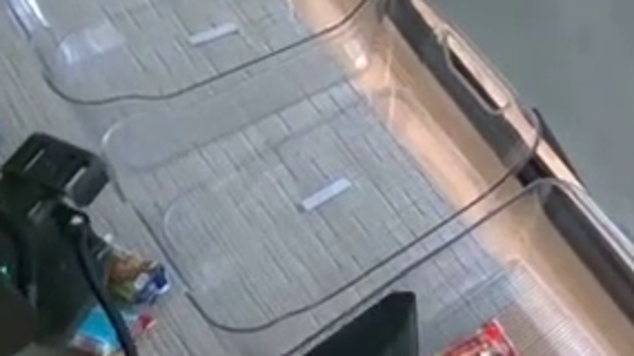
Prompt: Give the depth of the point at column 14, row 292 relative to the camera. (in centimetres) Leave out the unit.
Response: 35.0

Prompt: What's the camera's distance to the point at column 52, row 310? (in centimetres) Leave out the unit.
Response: 42.8

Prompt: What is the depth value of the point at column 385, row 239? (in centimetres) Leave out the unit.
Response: 56.0

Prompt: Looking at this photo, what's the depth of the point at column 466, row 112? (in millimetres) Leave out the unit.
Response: 613

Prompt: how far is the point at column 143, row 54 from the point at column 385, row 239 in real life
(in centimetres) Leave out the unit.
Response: 26.3

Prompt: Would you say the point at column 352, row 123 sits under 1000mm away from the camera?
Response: yes

